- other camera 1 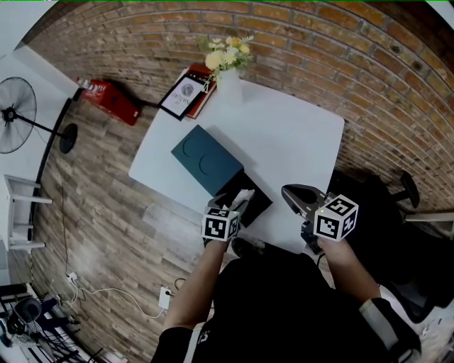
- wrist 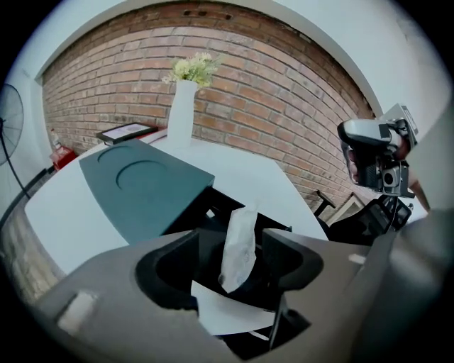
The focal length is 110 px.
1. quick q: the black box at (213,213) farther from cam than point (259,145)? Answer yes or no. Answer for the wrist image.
no
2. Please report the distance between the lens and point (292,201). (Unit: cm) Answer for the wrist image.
31.9 centimetres
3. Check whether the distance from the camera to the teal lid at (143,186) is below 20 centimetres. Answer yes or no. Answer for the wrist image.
yes
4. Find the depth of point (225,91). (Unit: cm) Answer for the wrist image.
39.9 centimetres
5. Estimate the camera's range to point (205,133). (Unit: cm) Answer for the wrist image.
50.9 centimetres
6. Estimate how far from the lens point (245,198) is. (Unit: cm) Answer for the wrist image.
27.1 centimetres
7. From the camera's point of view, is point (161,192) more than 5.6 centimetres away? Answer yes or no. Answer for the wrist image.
yes
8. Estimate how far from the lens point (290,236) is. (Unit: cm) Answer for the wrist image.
6.2 centimetres
